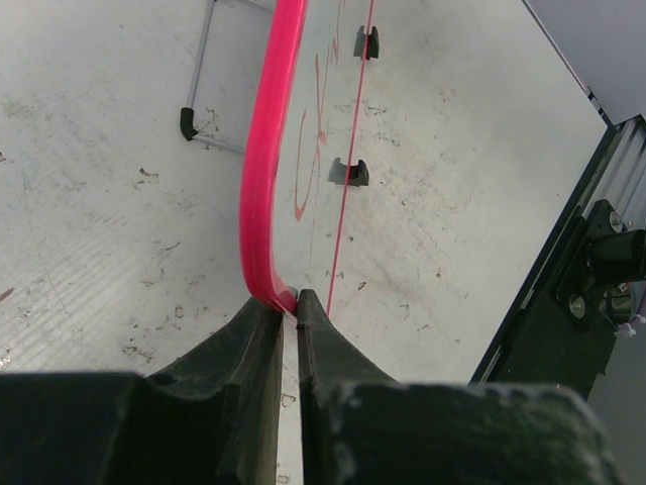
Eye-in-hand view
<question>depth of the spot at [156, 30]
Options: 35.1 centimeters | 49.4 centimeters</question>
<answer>35.1 centimeters</answer>
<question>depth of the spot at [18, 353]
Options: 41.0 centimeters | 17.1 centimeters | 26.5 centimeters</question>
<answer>26.5 centimeters</answer>
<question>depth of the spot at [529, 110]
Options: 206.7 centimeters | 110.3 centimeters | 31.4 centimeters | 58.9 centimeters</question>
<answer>58.9 centimeters</answer>
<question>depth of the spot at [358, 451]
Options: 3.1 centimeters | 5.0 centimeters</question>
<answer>3.1 centimeters</answer>
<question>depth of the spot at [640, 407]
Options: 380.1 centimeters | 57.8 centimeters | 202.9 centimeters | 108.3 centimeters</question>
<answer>57.8 centimeters</answer>
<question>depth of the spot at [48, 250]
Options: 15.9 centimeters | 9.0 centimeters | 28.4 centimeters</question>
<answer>28.4 centimeters</answer>
